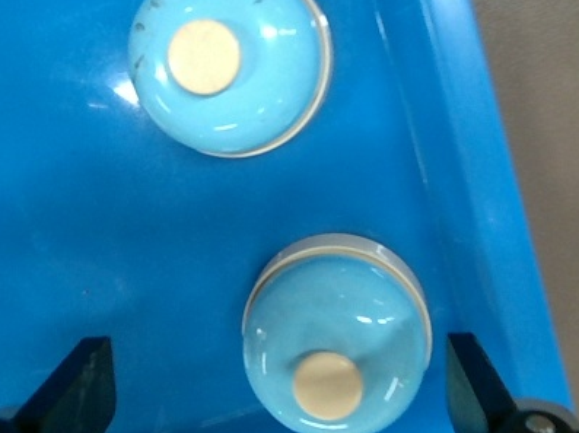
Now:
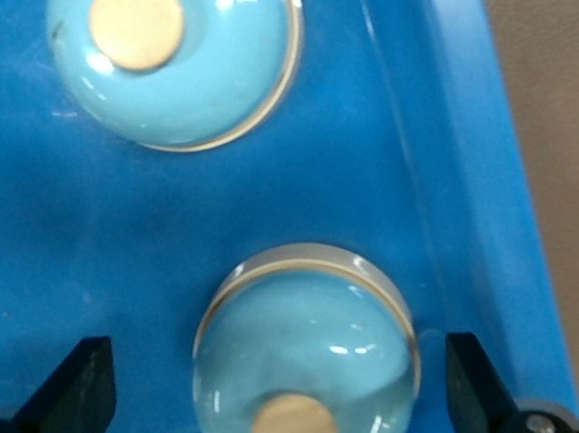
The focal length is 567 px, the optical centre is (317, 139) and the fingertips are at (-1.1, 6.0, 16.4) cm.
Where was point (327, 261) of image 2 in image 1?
[353, 248]
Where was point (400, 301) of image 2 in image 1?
[414, 281]
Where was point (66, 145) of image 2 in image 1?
[135, 150]
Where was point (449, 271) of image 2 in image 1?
[456, 259]
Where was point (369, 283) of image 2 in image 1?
[388, 266]
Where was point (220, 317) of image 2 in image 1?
[265, 293]
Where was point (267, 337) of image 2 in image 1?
[304, 309]
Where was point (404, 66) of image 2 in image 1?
[416, 82]
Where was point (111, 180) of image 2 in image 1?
[173, 179]
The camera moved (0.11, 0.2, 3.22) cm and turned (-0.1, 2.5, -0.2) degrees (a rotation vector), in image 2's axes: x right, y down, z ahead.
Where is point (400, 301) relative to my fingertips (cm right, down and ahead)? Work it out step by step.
In image 1: (414, 281)
Lens distortion: small
Without the rotation = (414, 281) rotated by (0.1, -2.5, 0.2) degrees = (388, 279)
Parallax in y = 279 - 301 = -22 px
Pixels from centre = 279 - 139 = 140 px
Depth = (focal length * move down - pixels from centre * move ahead) / parallax = (567 * 0.2 - 140 * 3.22) / (-22) = (113.4 - 450.8) / (-22) = -337.4 / (-22) = 15.3 cm
Right of the camera = (x - centre x) * depth / focal length = (400 - 317) * 15.3 / 567 = 2.2 cm
Down from the camera = (y - centre y) * depth / focal length = (301 - 139) * 15.3 / 567 = 4.4 cm
Offset = (right, down, depth) - fingertips = (2.2, 4.4, 15.3) - (-1.1, 6.0, 16.4) = (3.3, -1.6, -1.1) cm
Is that point where the fingertips would close? maybe
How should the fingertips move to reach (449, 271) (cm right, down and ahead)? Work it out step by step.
In image 1: (456, 259)
Lens distortion: small
Without the rotation = (456, 259) rotated by (0.1, -2.5, 0.2) degrees = (430, 257)
Parallax in x = 430 - 449 = -19 px
Pixels from centre = 430 - 317 = 113 px
Depth = (focal length * move right - pixels from centre * move ahead) / parallax = (567 * 0.11 - 113 * 3.22) / (-19) = (62.37 - 363.86) / (-19) = -301.49 / (-19) = 15.9 cm
Right of the camera = (x - centre x) * depth / focal length = (449 - 317) * 15.9 / 567 = 3.7 cm
Down from the camera = (y - centre y) * depth / focal length = (271 - 139) * 15.9 / 567 = 3.7 cm
Offset = (right, down, depth) - fingertips = (3.7, 3.7, 15.9) - (-1.1, 6.0, 16.4) = (4.8, -2.3, -0.5) cm
Is that point where the fingertips would close? no
